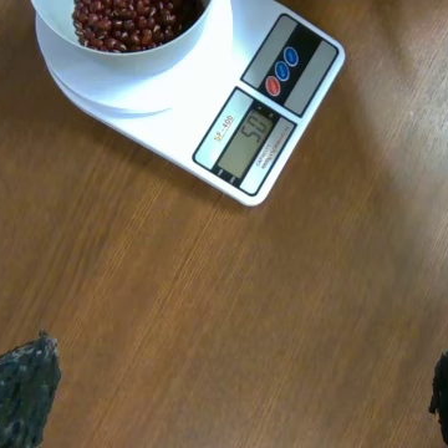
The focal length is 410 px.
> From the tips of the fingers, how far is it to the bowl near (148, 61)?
224 mm from the fingertips.
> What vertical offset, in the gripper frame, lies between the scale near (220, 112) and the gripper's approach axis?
That's 14 mm up, gripper frame.
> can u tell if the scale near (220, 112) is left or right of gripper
Going by the photo, left.
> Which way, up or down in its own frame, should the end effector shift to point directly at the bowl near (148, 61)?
Move up.
